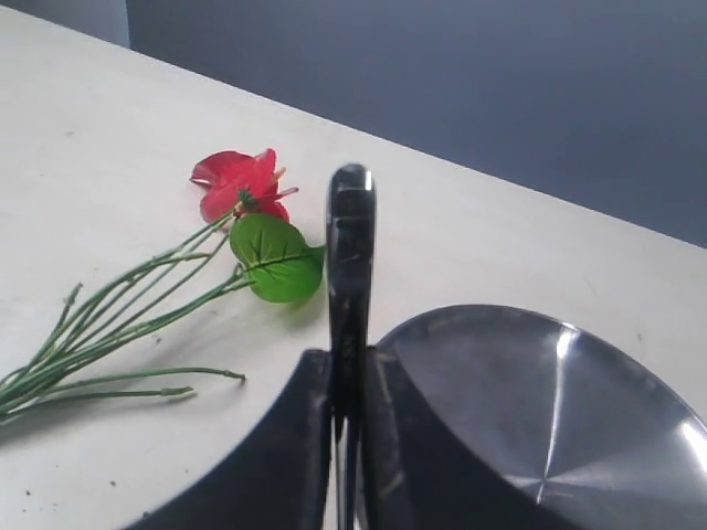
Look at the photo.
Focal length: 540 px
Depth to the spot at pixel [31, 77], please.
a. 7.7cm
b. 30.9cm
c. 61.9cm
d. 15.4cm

c

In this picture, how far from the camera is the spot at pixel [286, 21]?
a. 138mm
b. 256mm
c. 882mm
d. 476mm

c

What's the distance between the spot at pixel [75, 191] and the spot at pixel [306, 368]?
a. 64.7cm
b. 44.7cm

b

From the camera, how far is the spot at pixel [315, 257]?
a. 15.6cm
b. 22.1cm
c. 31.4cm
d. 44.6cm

d

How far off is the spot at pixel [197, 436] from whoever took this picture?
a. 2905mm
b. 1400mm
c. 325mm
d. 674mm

c

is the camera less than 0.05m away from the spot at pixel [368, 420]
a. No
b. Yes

a

